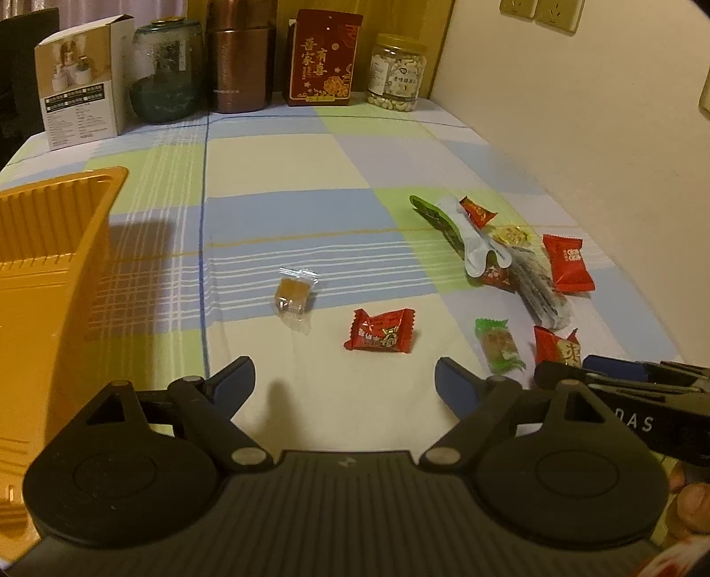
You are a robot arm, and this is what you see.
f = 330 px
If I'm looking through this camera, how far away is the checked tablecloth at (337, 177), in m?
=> The checked tablecloth at (337, 177) sits about 0.351 metres away.
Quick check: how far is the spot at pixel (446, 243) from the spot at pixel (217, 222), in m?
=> Around 0.209 metres, point to point.
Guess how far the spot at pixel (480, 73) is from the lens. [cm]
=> It's roughly 49.6 centimetres from the lens.
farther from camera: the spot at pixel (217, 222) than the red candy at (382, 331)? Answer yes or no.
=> yes
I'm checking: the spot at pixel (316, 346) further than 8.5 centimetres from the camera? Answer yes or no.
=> yes
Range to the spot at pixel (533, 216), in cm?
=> Approximately 36.6 centimetres.
